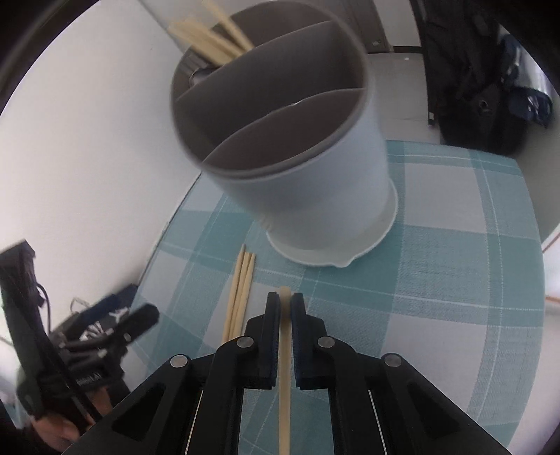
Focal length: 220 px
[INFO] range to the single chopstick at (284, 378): 10.7 centimeters
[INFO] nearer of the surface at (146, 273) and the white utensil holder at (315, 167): the white utensil holder at (315, 167)
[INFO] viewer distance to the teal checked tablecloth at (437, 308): 11.3 centimeters
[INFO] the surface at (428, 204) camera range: 14.9 centimeters
